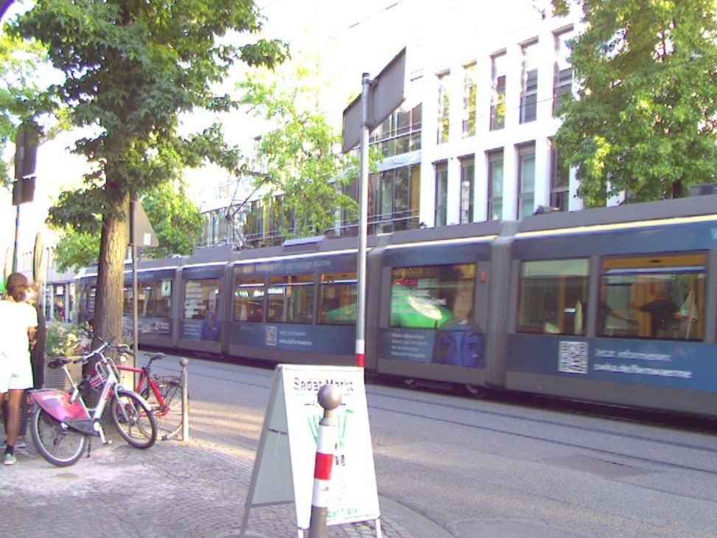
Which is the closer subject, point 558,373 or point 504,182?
point 558,373

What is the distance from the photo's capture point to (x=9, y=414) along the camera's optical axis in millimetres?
6140

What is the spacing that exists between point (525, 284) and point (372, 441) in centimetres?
572

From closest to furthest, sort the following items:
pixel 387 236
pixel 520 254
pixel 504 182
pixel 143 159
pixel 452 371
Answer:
1. pixel 143 159
2. pixel 520 254
3. pixel 452 371
4. pixel 387 236
5. pixel 504 182

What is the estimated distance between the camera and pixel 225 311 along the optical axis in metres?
21.4

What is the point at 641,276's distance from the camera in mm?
14344

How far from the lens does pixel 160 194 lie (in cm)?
3982

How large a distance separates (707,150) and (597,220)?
7045 mm

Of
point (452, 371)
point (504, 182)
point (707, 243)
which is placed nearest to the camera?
point (707, 243)

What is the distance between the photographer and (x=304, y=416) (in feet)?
13.5

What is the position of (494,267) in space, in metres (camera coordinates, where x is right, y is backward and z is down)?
(2.43, -13.91, -0.02)

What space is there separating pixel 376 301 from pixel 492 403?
174 inches

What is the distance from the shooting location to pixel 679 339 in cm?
1127

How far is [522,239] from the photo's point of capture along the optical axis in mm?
13485

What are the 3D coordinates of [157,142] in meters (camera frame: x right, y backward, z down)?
(-2.27, -8.02, -1.38)

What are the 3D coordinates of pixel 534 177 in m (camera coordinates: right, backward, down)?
(5.88, -26.48, -2.95)

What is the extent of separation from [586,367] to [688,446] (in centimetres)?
311

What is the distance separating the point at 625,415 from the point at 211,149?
24.9ft

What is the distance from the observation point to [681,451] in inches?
354

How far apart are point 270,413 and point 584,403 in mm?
9991

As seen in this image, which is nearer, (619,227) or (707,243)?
(707,243)

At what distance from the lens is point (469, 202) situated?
28.6m

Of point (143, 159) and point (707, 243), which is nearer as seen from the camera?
point (143, 159)
